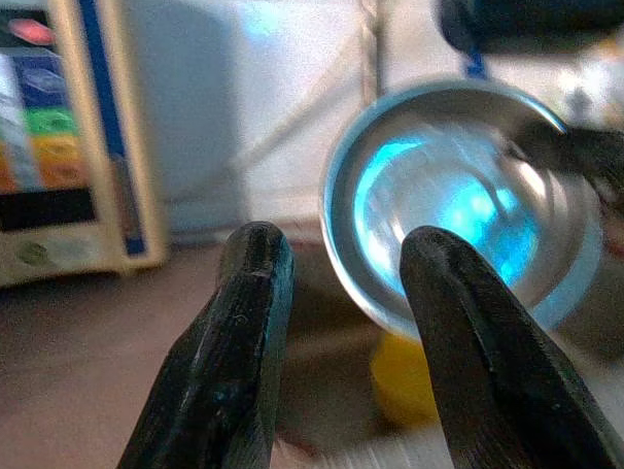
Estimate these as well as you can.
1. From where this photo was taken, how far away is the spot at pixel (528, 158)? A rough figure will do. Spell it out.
Twenty-five centimetres
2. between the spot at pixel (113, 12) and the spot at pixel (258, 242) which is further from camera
The spot at pixel (113, 12)
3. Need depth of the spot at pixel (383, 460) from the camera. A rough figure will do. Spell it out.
Fifteen centimetres
